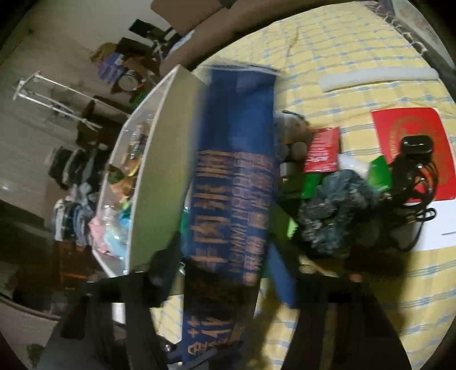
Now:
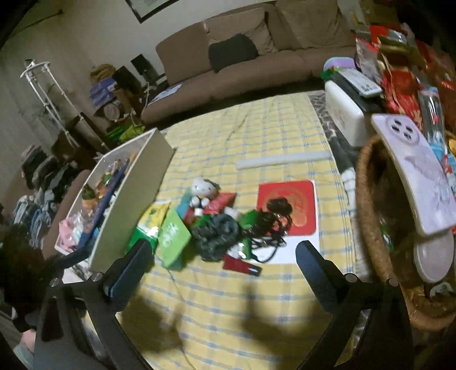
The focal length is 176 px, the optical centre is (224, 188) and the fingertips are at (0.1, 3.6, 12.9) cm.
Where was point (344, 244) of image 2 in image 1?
out of view
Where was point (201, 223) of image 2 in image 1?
[307, 193]
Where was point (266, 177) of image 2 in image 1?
[375, 100]
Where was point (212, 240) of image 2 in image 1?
[330, 223]
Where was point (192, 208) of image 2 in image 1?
[276, 165]
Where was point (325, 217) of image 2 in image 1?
out of view
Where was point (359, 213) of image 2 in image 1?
out of view
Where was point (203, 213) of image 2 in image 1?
[300, 170]
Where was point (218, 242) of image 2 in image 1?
[343, 228]
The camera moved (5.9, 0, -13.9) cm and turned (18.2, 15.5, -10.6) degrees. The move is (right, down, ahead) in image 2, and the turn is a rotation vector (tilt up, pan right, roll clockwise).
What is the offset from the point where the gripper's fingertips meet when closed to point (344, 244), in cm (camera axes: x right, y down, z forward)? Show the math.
Match in image 1: out of view, so can't triangulate
Estimated depth ≈ 19.3 cm
Right of the camera ≈ 16.7 cm
Down from the camera ≈ 7.8 cm
Offset = (right, down, depth) - fingertips = (16.7, 7.8, 19.3) - (0.1, 3.6, 12.9) = (16.6, 4.2, 6.4) cm
Is that point where the fingertips would close? no
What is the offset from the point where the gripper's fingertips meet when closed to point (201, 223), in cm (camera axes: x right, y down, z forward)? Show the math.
Match in image 1: (307, 193)
Lens distortion: small
Corrected for the turn = (307, 193) rotated by (-18.2, -15.5, 10.6) degrees = (250, 260)
Shift in x = 250 - 201 = 49 px
Pixels from centre = 250 - 224 = 26 px
Depth = (focal length × move right - pixels from centre × move ahead) / shift = (176 × 5.9 - 26 × (-13.9)) / 49 = (1038.4 - (-361.4)) / 49 = 1399.8 / 49 = 28.6 cm
Right of the camera = (x - centre x) × depth / focal length = (201 - 224) × 28.6 / 176 = -3.7 cm
Down from the camera = (y - centre y) × depth / focal length = (223 - 188) × 28.6 / 176 = 5.7 cm
Offset = (right, down, depth) - fingertips = (-3.7, 5.7, 28.6) - (0.1, 3.6, 12.9) = (-3.8, 2.1, 15.7) cm
Is that point where the fingertips would close? no
